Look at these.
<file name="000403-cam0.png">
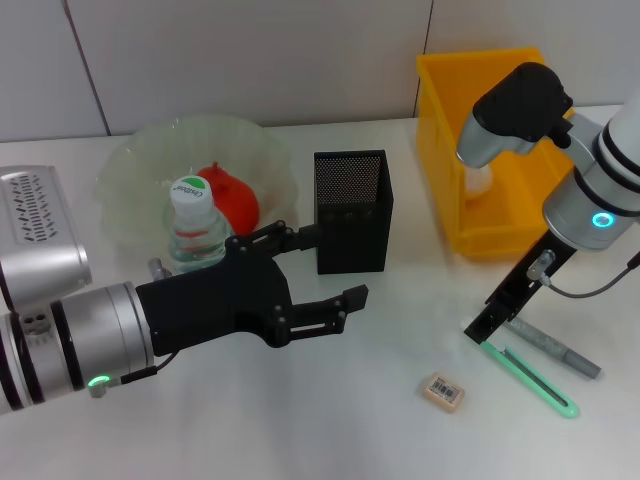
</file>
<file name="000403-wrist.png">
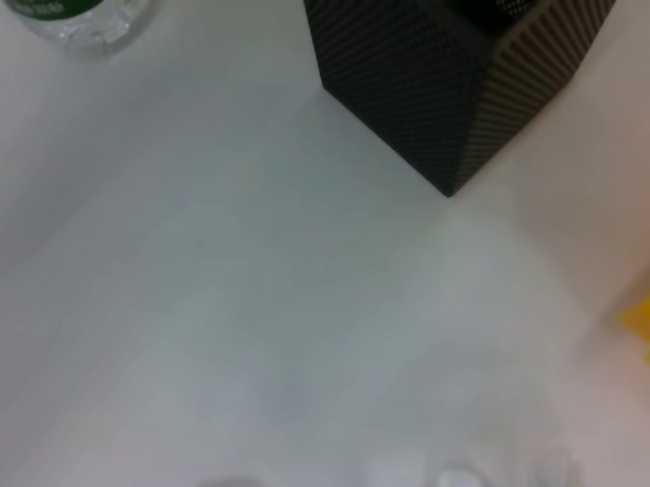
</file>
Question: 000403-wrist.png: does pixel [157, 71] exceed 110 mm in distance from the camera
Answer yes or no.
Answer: Yes

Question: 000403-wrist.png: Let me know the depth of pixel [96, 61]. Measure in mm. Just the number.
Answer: 267

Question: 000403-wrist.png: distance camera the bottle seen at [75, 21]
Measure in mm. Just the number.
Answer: 242

